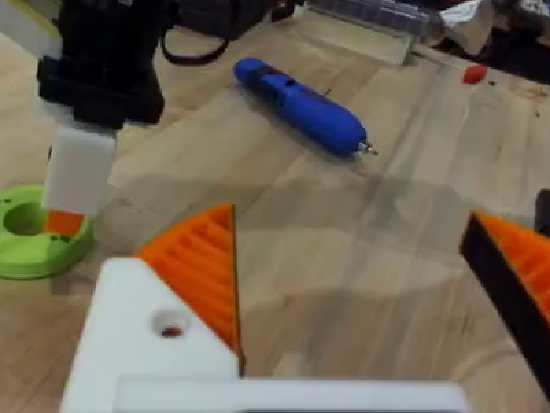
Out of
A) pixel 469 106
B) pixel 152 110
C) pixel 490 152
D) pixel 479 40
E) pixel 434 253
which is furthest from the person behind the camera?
pixel 479 40

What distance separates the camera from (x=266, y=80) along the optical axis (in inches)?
23.77

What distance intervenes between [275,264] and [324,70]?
43.6 centimetres

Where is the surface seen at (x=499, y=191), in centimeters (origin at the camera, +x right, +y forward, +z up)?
(24.6, 57.1, 1.7)

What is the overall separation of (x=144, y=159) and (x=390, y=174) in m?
0.262

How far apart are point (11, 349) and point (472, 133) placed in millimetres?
597

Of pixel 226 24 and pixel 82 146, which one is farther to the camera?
pixel 226 24

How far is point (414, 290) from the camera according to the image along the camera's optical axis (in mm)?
417

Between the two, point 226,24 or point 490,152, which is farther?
point 226,24

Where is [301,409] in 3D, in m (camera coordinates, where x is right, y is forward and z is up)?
(0.005, 0.100, -0.040)

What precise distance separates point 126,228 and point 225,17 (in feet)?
1.525

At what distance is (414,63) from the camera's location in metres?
0.852

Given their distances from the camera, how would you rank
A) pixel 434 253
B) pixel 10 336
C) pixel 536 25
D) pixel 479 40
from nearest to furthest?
pixel 10 336, pixel 434 253, pixel 479 40, pixel 536 25

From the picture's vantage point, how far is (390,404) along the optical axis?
0.336 ft

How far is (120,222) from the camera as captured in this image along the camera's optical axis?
405mm

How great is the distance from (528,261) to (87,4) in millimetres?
229

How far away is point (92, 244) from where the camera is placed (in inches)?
14.68

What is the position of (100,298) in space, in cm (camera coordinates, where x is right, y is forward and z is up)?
(-4.9, 13.6, -2.6)

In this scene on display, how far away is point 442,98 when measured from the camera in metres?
0.755

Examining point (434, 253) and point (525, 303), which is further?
point (434, 253)

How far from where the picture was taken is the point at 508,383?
362mm

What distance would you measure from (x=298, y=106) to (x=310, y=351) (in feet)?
1.014

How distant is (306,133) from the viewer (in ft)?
1.887
